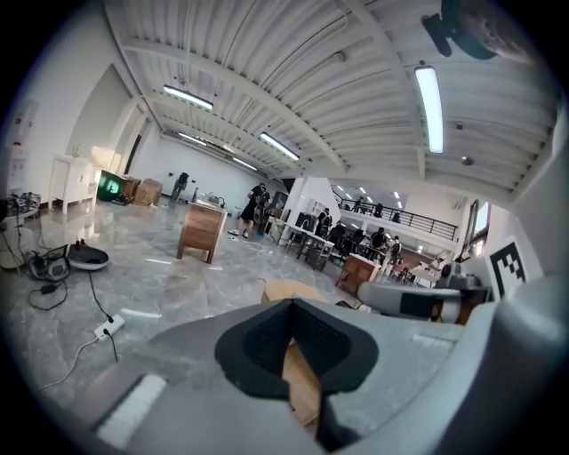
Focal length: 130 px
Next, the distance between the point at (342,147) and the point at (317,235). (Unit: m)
Roughly 2.453 meters
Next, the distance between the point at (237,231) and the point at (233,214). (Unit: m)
Roughly 1.667 meters
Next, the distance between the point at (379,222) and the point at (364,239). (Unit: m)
Roughly 2.722 meters
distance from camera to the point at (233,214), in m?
Roughly 4.870 meters
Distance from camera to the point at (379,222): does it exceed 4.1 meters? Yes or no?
Yes
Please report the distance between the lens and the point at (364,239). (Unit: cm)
Roughly 347.0 centimeters
